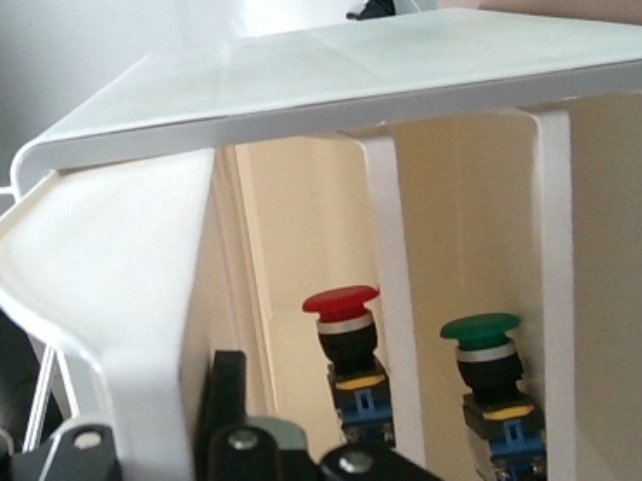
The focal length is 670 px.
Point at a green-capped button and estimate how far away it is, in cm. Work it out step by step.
Pixel: (476, 333)
Edges: (446, 338), (519, 324)
Apparent size = √((519 − 446)² + (338 − 324)²) = 74 px
Actual size ≈ 3.5 cm
Distance from the camera = focal length × actual size / apparent size = 670 × 3.5 / 74 = 31.7 cm
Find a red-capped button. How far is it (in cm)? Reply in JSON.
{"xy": [343, 303], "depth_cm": 32.9}
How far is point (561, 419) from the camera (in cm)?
29.0
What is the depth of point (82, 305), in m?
0.134
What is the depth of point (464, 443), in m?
0.333
